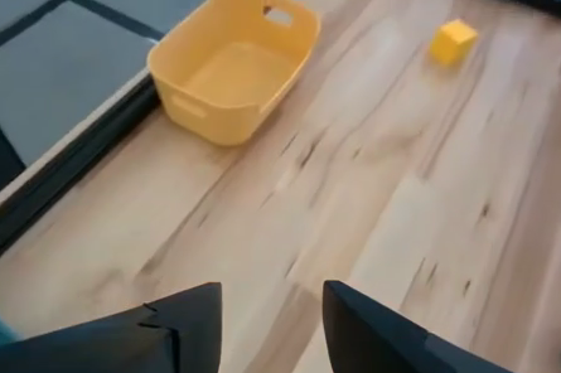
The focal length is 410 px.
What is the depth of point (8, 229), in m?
0.309
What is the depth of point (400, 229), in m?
0.333
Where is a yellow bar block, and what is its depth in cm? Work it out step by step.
Pixel: (453, 42)
Endpoints: (437, 33), (467, 52)
Size in the image = sqrt((467 - 437)^2 + (52 - 33)^2) = 36 px
Physical size: about 3.7 cm
Depth = focal length * physical size / size in the image = 410 * 3.7 / 36 = 42.1 cm
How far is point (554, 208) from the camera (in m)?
0.349
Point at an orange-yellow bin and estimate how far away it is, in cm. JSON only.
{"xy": [226, 62], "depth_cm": 41.7}
